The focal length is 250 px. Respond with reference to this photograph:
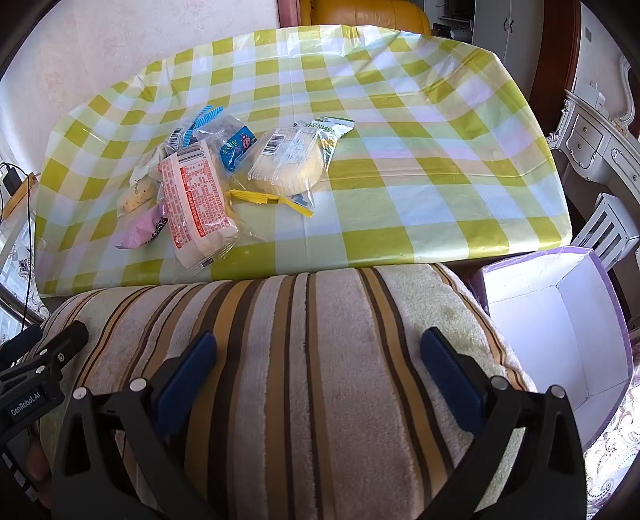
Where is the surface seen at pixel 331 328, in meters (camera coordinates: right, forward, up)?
(0.006, 0.114, -0.031)

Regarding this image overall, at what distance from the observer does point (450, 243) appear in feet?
0.644

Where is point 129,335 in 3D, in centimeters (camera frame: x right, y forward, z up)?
(-11.3, 11.1, -4.3)

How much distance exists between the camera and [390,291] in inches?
5.44

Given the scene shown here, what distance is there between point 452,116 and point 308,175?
1.037 ft

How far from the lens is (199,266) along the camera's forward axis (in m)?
0.196

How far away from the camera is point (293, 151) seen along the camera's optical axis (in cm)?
21.5

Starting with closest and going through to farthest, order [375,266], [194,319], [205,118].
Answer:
[194,319]
[375,266]
[205,118]

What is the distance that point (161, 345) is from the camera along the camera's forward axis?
4.19 inches

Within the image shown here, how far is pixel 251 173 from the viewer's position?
0.208 metres

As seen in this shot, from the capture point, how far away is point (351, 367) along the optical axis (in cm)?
9.5

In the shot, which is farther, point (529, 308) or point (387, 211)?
point (529, 308)

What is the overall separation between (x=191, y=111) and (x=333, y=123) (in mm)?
382

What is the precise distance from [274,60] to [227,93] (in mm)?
149

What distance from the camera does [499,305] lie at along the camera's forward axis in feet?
0.970

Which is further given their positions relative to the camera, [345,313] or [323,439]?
[345,313]

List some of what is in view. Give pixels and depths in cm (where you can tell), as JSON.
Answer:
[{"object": "snacks", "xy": [208, 176], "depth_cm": 17.5}, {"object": "striped cushion", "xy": [304, 360], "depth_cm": 9.9}, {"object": "topmost red-printed packet", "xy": [196, 196], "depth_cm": 16.8}, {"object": "white box", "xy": [560, 332]}]

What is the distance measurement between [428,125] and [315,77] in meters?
0.290
